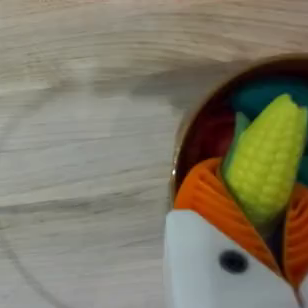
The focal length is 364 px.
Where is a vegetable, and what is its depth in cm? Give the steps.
Position in the image: (268, 154)
Edge pixels: (230, 148), (297, 172)
Size in pixels = sqrt((297 - 230)^2 + (172 - 148)^2) = 71 px
Real size: about 3.3 cm
Distance = focal length * real size / size in pixels = 364 * 3.3 / 71 = 16.9 cm
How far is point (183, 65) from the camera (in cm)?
30.6
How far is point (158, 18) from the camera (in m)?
0.31
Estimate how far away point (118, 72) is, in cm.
31.1
